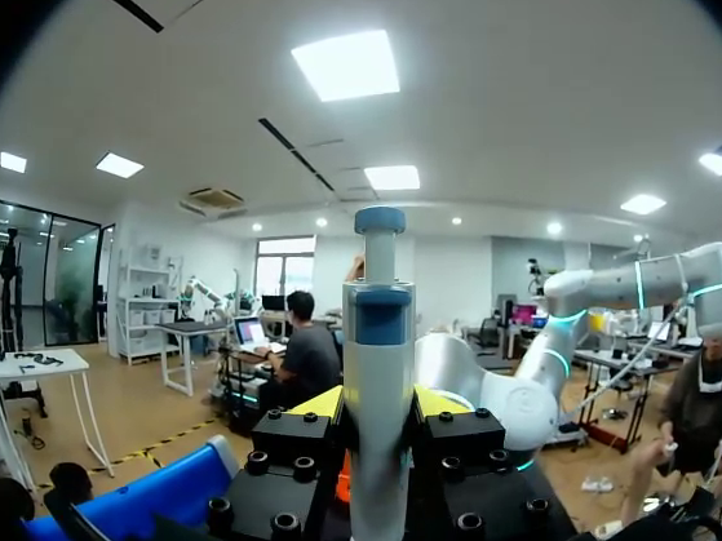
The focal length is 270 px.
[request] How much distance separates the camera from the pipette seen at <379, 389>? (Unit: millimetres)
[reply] I'd estimate 93 millimetres.
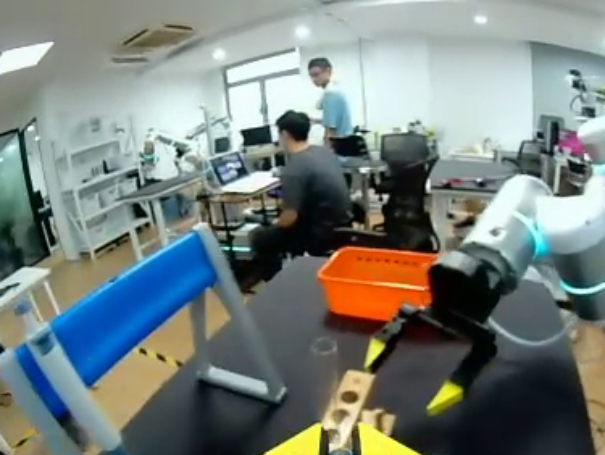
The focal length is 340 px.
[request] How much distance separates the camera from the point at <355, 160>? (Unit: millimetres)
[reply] I'd estimate 2622 millimetres.
